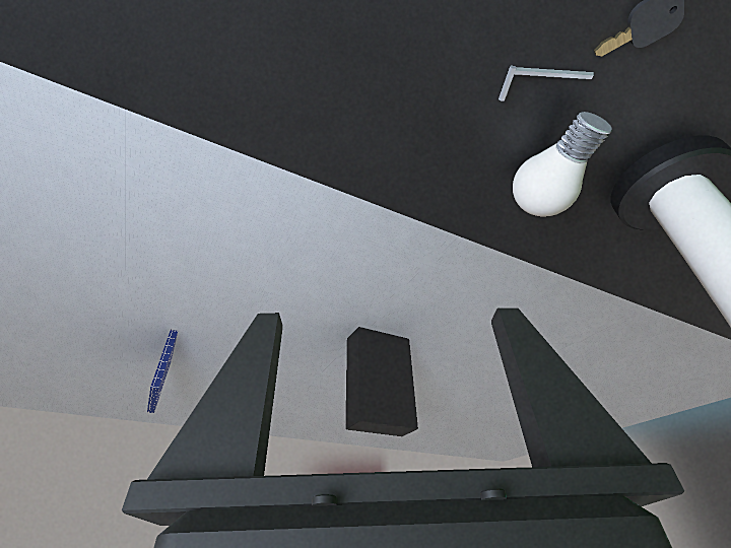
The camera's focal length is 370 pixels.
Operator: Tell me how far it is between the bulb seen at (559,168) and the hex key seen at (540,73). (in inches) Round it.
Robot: 3
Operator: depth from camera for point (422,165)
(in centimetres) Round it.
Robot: 32
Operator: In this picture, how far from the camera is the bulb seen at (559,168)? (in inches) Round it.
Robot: 11
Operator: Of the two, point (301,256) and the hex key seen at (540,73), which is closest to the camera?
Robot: hex key seen at (540,73)
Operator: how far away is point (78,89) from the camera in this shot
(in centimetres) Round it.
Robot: 26
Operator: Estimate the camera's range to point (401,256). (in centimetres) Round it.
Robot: 182
